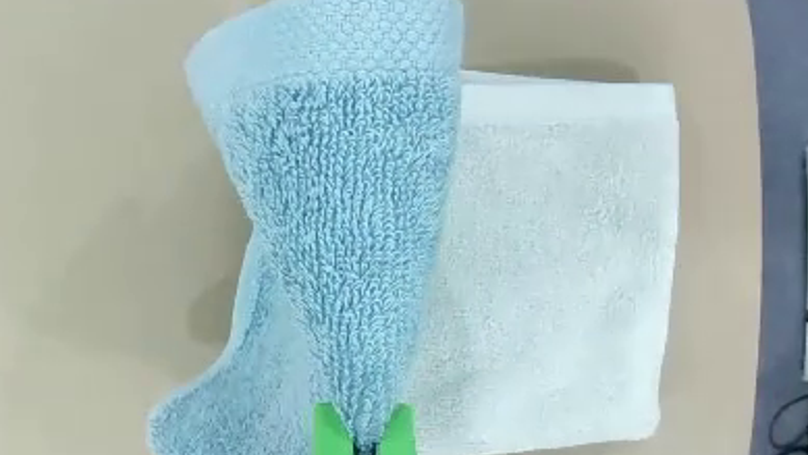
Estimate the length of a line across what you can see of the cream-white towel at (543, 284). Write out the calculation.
Real span ≈ 17.8 cm
Opposite edges: (528, 449), (563, 81)
Span in the image = sqrt((563 - 528)^2 + (449 - 81)^2) = 370 px
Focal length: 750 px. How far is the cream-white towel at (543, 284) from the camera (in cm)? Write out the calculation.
Depth = focal length * real span / span in the image = 750 * 17.8 / 370 = 36.1 cm
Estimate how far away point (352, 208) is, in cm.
13.1
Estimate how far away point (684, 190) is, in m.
0.377
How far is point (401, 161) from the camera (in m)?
0.130
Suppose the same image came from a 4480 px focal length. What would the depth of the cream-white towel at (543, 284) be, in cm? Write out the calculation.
Depth = focal length * real span / span in the image = 4480 * 17.8 / 370 = 215.5 cm
